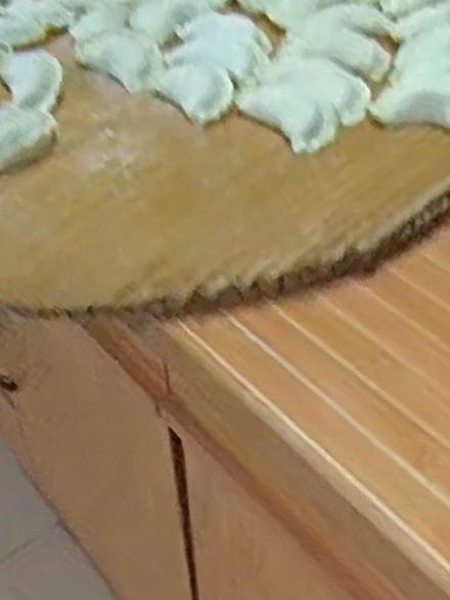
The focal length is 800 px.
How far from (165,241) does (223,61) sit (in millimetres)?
163

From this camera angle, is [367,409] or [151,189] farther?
[151,189]

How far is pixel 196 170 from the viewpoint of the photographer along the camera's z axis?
0.438m

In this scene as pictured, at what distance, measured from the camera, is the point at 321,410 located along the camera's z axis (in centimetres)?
32.9

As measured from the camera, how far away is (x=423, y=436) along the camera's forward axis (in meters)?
0.327

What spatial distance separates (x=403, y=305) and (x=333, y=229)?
0.051 m

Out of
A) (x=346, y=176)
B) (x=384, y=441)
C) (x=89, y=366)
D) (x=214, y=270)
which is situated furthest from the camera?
(x=89, y=366)

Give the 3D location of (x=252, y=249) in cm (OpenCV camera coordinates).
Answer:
(1.3, -2.4, 38.7)

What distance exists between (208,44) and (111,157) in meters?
0.128

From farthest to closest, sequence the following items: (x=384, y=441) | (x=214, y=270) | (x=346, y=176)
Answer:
(x=346, y=176), (x=214, y=270), (x=384, y=441)

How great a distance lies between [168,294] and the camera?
0.370 m

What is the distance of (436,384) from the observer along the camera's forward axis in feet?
1.137

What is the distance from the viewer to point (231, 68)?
0.498 meters

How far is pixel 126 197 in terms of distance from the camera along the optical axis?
42.2cm

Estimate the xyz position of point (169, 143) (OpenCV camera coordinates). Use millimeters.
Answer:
(-32, -88, 458)

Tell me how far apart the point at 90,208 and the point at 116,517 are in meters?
0.699

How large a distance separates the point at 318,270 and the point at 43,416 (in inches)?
26.14

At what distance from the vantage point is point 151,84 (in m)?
0.500

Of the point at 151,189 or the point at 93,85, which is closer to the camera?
the point at 151,189

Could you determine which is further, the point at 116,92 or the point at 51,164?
the point at 116,92

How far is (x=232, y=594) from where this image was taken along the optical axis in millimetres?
952

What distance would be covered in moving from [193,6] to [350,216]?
0.254 metres

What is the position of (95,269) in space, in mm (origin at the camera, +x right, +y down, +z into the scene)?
(-62, -15, 379)
